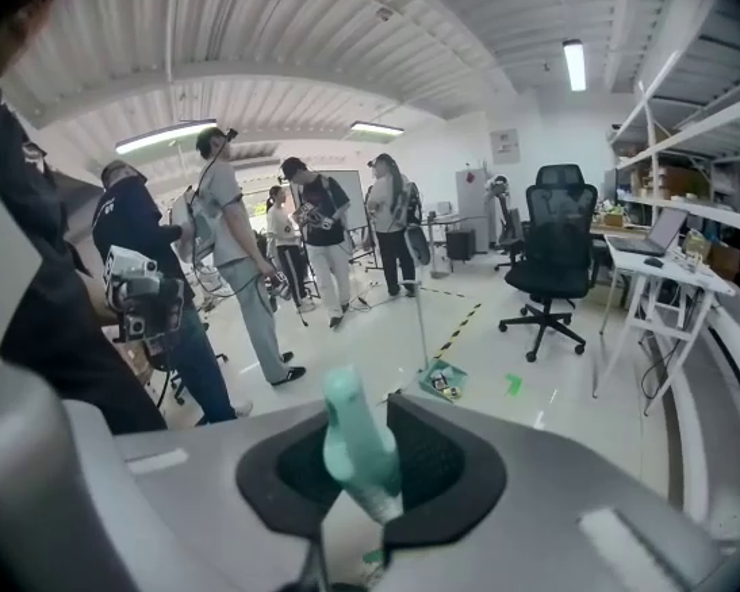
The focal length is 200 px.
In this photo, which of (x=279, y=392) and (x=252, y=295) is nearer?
(x=252, y=295)

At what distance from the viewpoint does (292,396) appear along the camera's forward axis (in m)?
1.316

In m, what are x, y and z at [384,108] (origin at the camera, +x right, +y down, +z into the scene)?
(0.256, -3.501, 3.014)

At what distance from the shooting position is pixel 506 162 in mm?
2855

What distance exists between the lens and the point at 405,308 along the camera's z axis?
2204 mm

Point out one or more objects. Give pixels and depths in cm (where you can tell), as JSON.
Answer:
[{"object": "mint-green broom handle", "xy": [353, 450]}, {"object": "dustpan", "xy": [444, 385], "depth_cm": 113.3}]

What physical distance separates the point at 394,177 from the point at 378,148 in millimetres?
4092

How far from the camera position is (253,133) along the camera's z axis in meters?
2.785

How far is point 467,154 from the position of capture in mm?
3377

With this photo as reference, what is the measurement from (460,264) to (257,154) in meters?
5.036

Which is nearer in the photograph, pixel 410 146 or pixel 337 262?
pixel 337 262

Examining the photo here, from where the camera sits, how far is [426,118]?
365.8 cm

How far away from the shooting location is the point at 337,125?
3536mm

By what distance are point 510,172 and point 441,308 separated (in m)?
3.071

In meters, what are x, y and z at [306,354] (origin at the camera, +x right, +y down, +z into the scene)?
(-0.574, 0.530, 1.758)

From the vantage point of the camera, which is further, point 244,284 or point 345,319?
point 345,319

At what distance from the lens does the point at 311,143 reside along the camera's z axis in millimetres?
4226

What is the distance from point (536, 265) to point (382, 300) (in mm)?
1687
